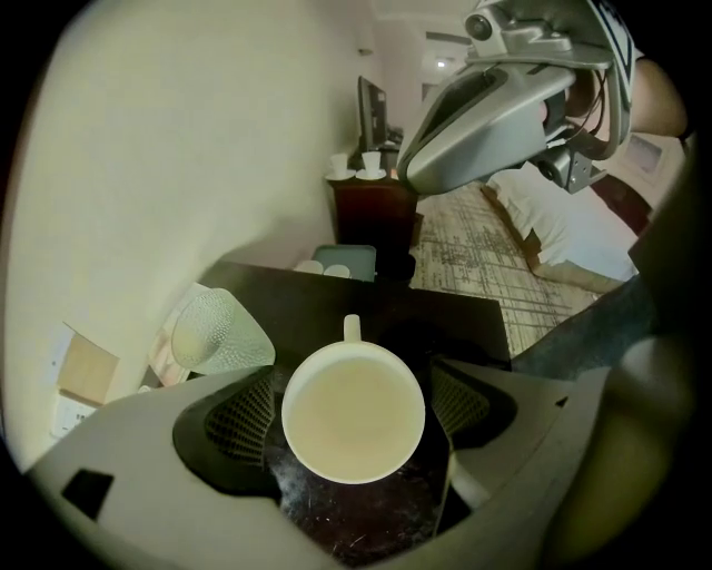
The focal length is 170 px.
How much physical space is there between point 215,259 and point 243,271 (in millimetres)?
119

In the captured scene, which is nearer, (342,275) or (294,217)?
(342,275)

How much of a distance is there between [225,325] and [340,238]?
0.98 m

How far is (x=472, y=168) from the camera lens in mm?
61

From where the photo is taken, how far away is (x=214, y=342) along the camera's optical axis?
15.0 cm

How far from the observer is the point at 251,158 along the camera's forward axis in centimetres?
35.8

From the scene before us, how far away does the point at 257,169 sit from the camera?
0.39 meters

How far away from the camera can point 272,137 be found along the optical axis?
39.6cm

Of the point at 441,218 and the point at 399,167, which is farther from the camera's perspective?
the point at 441,218

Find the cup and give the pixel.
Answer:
(353, 412)

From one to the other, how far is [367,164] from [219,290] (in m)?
0.79

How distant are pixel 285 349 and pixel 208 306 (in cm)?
10.3

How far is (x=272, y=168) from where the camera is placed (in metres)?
0.44

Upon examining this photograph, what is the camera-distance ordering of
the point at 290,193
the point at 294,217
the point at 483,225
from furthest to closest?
the point at 483,225
the point at 294,217
the point at 290,193

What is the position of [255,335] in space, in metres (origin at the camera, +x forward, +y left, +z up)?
(0.145, 0.092, -0.052)

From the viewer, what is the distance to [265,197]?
0.45 m

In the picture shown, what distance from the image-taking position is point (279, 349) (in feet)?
0.65

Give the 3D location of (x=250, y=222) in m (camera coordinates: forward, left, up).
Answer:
(0.416, 0.281, 0.166)
